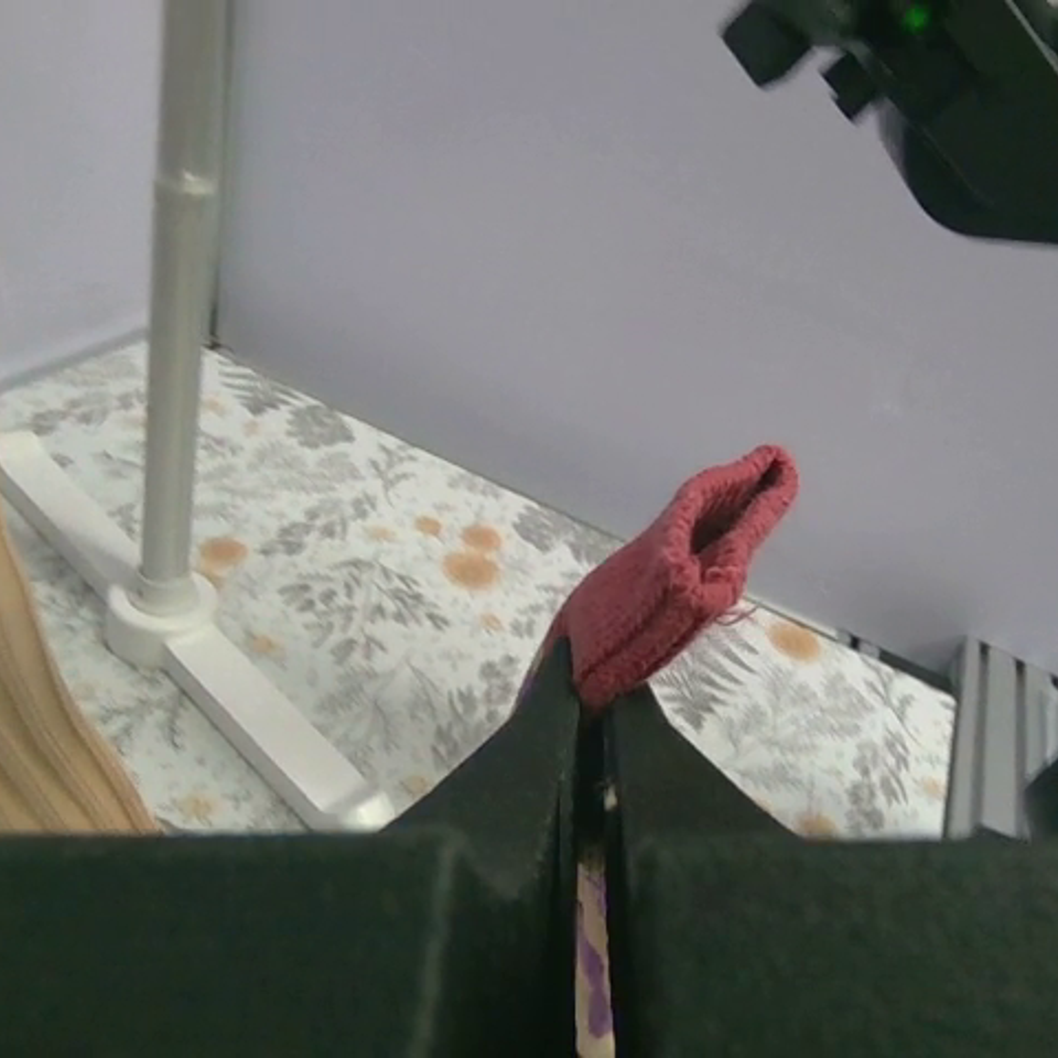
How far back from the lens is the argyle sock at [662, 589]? 11.4 cm
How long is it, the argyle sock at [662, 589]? 4.2 cm
